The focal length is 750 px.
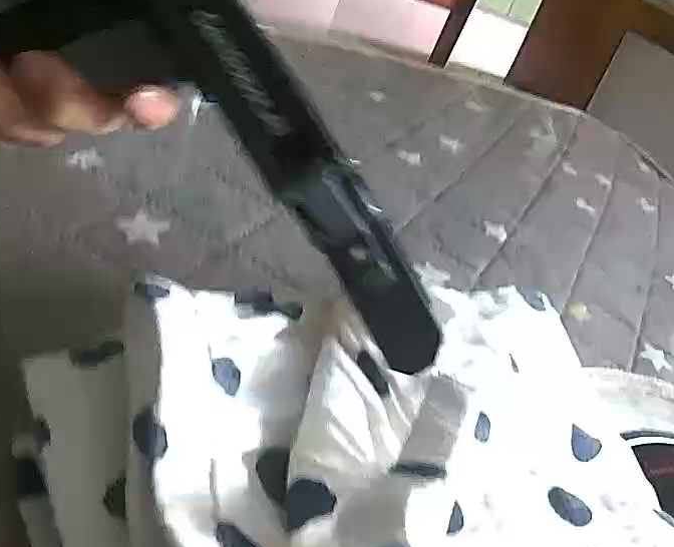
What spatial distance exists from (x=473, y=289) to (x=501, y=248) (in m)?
0.07

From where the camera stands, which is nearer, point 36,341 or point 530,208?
point 36,341

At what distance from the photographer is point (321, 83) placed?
66.6 cm

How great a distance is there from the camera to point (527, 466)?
333 mm

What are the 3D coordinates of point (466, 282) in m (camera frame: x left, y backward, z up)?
(-0.084, -0.480, -0.004)

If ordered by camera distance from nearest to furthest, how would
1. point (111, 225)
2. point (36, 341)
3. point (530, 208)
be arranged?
point (36, 341) → point (111, 225) → point (530, 208)

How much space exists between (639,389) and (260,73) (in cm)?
36.8

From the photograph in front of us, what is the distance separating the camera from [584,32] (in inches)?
122.38

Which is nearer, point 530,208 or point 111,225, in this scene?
point 111,225

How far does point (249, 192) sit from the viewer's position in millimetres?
467

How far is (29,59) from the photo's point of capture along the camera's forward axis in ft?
0.75

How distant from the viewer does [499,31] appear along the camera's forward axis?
4541 millimetres

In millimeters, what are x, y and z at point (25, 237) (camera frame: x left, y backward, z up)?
(157, -358, 22)

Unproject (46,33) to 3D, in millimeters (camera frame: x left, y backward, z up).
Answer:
(93, -230, 84)

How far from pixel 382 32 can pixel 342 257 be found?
168.85 inches

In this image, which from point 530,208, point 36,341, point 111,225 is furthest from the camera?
point 530,208

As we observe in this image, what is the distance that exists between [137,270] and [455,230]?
247 mm

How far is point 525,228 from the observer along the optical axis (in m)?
0.58

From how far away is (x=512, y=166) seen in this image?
2.223ft

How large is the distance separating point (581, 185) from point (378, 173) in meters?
0.27

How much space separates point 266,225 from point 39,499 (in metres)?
0.24

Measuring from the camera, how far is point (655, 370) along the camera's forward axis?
19.44 inches
